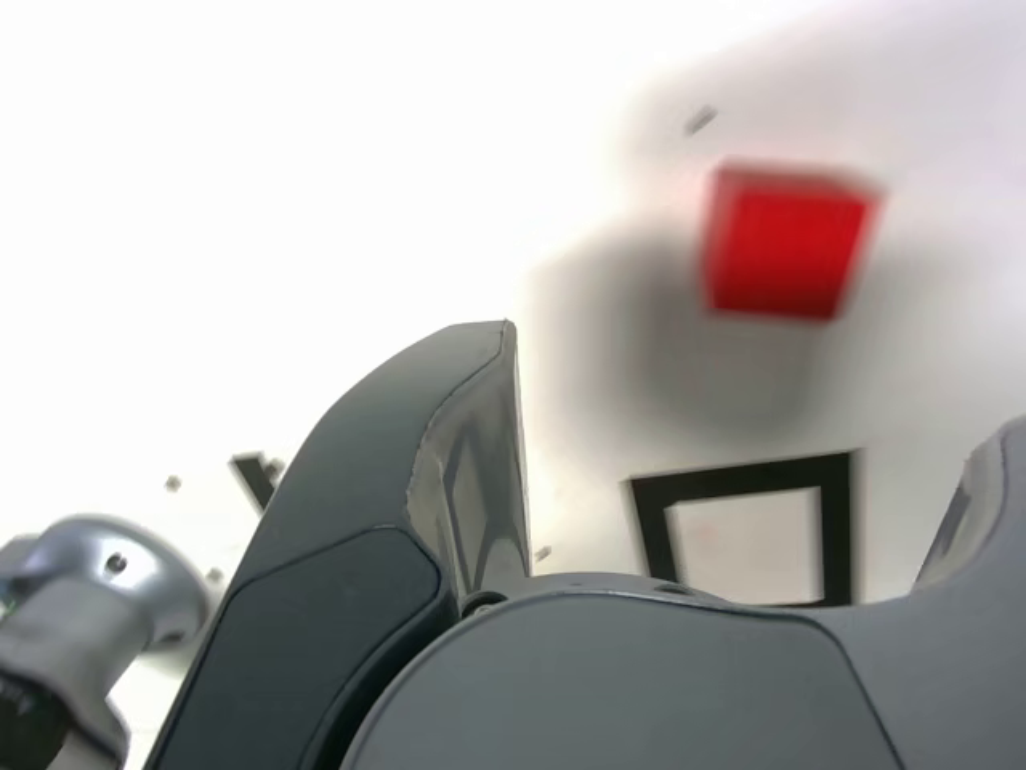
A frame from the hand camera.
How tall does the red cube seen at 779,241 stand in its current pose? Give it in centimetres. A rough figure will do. 4 cm
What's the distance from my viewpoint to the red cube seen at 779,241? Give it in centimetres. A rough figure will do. 18 cm
